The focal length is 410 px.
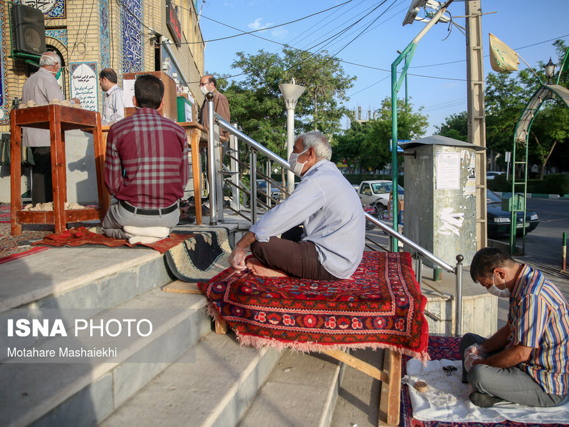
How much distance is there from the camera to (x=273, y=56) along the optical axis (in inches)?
861

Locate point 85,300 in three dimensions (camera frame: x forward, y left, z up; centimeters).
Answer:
(223, 108, -47)

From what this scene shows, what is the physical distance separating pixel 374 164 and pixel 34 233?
38977 millimetres

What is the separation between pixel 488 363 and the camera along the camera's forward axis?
270 cm

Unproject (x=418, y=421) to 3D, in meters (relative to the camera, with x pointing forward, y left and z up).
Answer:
(2.72, -0.90, -1.40)

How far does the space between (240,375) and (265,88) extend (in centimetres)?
2118

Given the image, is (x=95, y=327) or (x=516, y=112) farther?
(x=516, y=112)

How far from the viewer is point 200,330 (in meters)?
2.67

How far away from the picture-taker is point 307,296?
2.58 metres

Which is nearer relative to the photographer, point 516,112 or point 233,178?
point 233,178

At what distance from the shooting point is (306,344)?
8.39 ft

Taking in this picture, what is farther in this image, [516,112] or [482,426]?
[516,112]

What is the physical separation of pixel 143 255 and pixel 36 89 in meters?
2.76

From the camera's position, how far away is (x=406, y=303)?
99.2 inches

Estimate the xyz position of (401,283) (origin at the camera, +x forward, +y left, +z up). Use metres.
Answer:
(2.92, -0.84, -0.51)

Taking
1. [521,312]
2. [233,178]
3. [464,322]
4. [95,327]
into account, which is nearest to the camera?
[95,327]

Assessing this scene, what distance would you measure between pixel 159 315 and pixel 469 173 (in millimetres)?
4742

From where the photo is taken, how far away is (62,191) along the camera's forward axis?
333cm

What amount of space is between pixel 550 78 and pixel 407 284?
29.0 ft

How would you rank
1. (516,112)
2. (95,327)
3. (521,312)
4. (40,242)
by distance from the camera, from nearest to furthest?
1. (95,327)
2. (521,312)
3. (40,242)
4. (516,112)

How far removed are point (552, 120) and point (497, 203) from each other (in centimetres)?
1533

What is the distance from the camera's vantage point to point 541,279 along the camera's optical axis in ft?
8.46

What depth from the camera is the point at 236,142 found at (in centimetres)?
759
